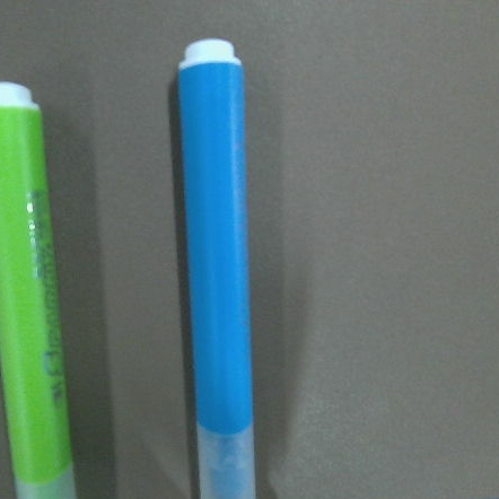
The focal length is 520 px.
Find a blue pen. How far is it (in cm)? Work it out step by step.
Pixel: (209, 70)
Opposite edges: (191, 291), (248, 290)
Span in pixels = sqrt((248 - 191)^2 + (291 - 290)^2) = 57 px
Real span: about 1.4 cm
Depth = focal length * real span / span in pixels = 520 * 1.4 / 57 = 12.8 cm
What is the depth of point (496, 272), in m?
0.153
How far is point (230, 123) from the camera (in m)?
0.126
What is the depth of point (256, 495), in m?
0.156
